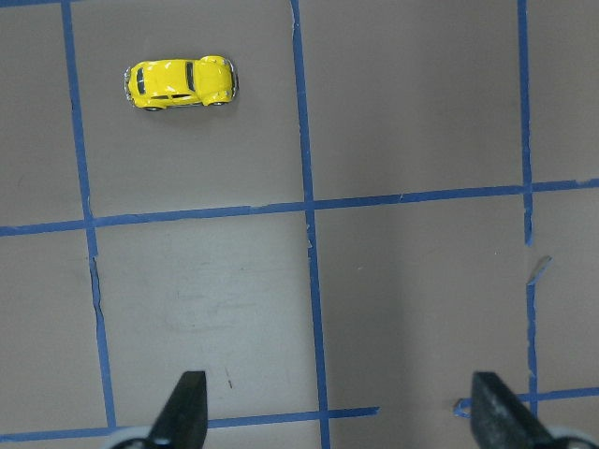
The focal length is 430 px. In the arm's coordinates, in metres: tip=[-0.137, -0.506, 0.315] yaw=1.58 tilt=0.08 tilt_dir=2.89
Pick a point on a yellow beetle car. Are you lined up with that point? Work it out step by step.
Yellow beetle car: pixel (167, 83)
Going straight down, the gripper lands at: (309, 269)
Error right in the image: about -0.137 m
Error up in the image: about 0.192 m
Image right, in the arm's axes = (cos(yaw), sin(yaw)) = (cos(1.58), sin(1.58)) = (-0.009, 1.000)
Image up, in the arm's axes = (-sin(yaw), cos(yaw)) = (-1.000, -0.009)
Move = error right * image right + error up * image up = -0.137 * (-0.009, 1.000) + 0.192 * (-1.000, -0.009) = (-0.191, -0.139) m
New position = tip + move = (-0.137, -0.506) + (-0.191, -0.139) = (-0.328, -0.645) m
Length of the move = sqrt((-0.191)^2 + (-0.139)^2) = 0.236 m
Lined up (within 0.02 m)? 0.236 >= 0.02, so no
